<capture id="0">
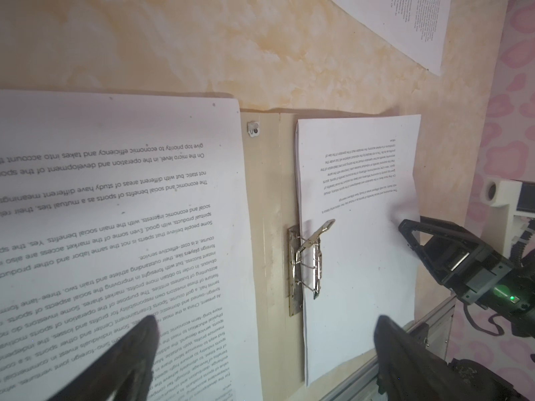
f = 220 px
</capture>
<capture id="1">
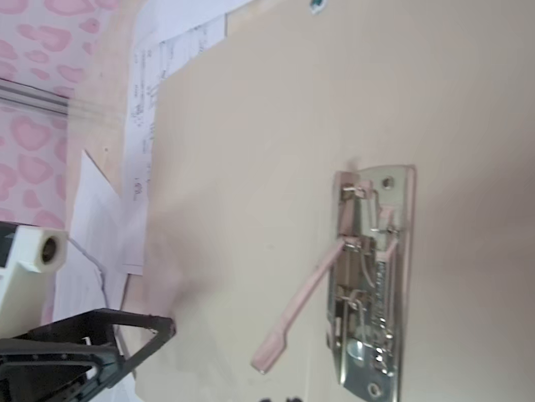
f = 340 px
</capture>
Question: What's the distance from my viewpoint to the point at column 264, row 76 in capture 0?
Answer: It's about 19.2 cm away.

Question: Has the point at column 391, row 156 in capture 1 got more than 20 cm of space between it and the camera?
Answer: No

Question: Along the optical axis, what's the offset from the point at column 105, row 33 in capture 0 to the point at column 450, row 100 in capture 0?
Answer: Around 28.9 cm deeper.

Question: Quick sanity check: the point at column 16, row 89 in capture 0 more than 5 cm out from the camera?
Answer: Yes

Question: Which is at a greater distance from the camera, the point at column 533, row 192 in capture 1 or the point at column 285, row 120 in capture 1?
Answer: Probably the point at column 285, row 120 in capture 1.

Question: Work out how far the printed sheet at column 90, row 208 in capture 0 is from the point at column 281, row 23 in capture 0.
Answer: About 20.0 cm apart.

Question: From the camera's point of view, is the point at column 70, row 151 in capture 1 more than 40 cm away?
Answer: Yes

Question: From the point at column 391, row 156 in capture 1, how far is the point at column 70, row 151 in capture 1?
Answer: Around 69.5 cm, point to point.

